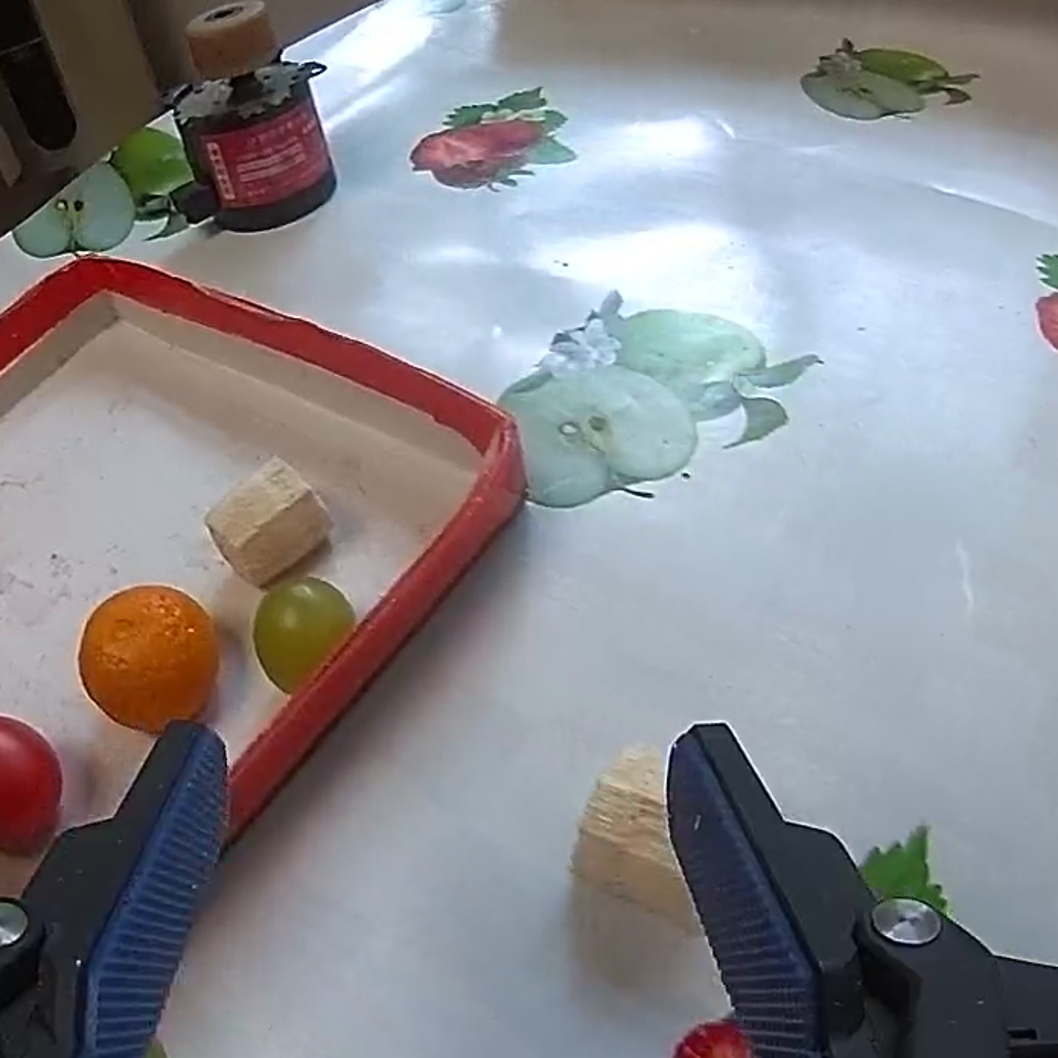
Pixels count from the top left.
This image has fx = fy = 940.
(1) Which one, the green grape seen at [300, 627] or the beige block seen at [632, 833], is not the rightmost of the two?
Solution: the green grape
(2) If the arm picks up objects in order from the right of the image to the left, which does it grab first, the beige block seen at [632, 833] or the green grape seen at [300, 627]?
Solution: the beige block
(3) If the hand sits mid-frame, which side of it, left or right, has less room to spare because of the red-rimmed white tray seen at [75, 466]?
Solution: left
